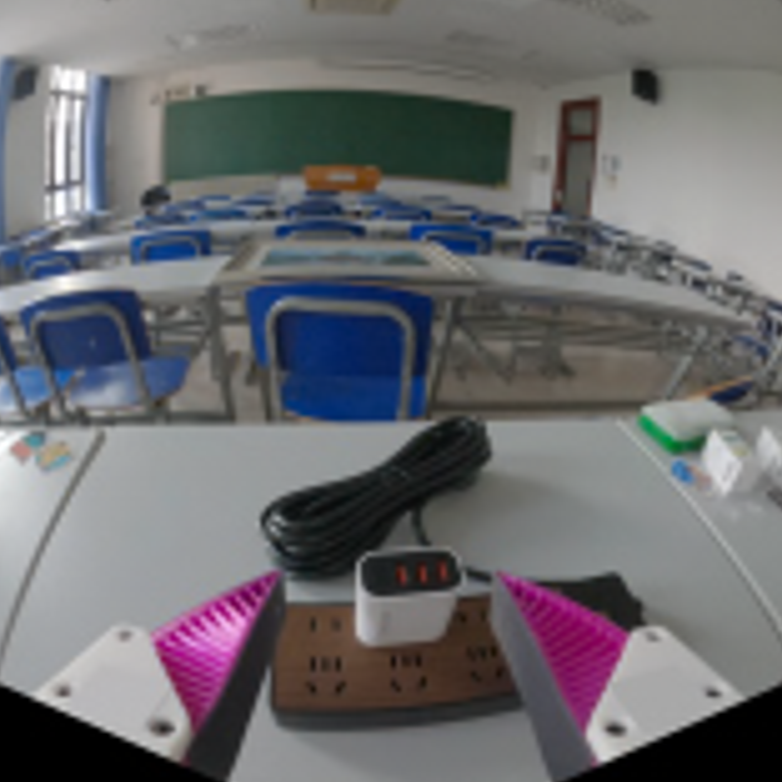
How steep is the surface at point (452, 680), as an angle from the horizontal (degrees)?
1
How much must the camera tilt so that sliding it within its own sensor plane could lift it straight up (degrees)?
29
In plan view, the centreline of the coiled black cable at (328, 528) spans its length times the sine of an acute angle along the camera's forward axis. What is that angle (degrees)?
42
